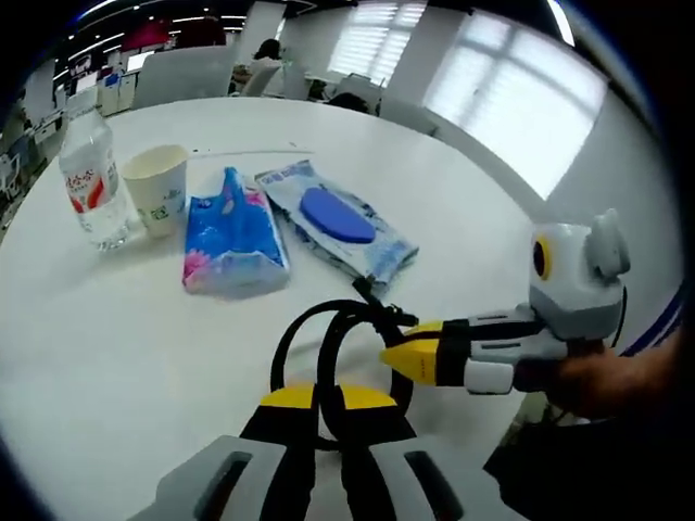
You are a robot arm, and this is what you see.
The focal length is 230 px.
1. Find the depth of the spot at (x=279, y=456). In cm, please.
Approximately 5cm.
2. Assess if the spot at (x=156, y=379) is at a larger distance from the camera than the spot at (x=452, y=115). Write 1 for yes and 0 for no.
0
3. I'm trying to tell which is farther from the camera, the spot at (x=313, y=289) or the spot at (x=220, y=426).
The spot at (x=313, y=289) is farther.
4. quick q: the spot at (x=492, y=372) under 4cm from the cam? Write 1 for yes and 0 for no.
0
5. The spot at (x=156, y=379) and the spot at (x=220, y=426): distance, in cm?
It's about 7cm.
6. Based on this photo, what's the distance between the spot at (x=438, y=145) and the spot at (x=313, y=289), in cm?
Roughly 105cm.
